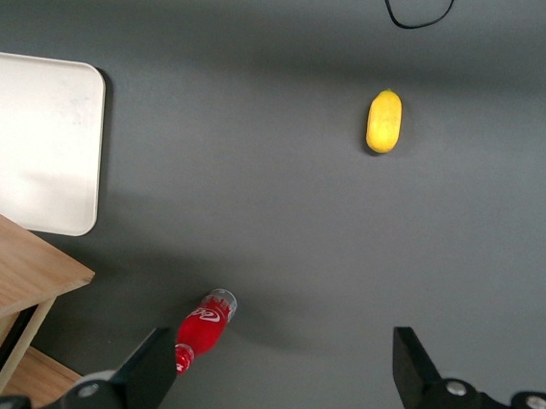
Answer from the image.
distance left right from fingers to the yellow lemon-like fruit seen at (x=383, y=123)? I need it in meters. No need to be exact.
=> From here, 0.12 m right.
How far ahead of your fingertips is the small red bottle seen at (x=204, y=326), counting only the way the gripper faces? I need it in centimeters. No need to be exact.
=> 31 cm from the fingertips.
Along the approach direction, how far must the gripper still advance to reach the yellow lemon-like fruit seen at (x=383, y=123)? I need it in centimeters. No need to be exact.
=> 38 cm forward.
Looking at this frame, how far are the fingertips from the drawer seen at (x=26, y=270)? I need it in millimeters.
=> roughly 336 mm
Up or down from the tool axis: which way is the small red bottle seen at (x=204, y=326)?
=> Go down.
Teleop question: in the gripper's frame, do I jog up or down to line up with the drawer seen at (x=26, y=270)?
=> It's down in the gripper's frame.
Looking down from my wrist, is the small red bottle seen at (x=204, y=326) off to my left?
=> yes
